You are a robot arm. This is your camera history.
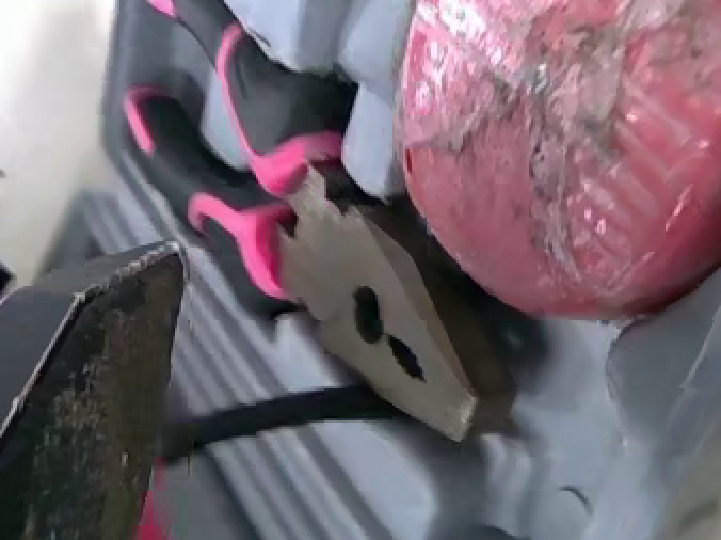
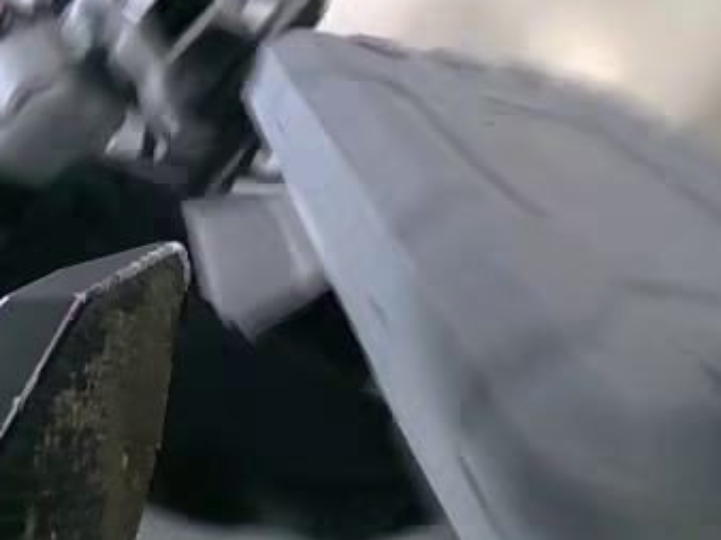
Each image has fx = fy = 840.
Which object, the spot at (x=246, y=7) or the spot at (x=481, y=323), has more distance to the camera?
The spot at (x=246, y=7).
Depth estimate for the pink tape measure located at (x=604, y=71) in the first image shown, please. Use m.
0.084m.
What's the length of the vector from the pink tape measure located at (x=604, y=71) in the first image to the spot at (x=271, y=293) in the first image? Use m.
0.089m.
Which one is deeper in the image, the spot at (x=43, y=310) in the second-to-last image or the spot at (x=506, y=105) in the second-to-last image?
The spot at (x=506, y=105) in the second-to-last image.
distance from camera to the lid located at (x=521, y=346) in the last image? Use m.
0.094m.
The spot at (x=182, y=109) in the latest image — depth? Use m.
0.322m.
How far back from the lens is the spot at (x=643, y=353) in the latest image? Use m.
0.094m.
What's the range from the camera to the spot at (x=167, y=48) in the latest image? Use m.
0.310m.
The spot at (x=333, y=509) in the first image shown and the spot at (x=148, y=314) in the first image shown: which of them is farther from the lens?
The spot at (x=333, y=509) in the first image shown.
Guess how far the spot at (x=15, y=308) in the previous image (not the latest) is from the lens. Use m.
0.073m.
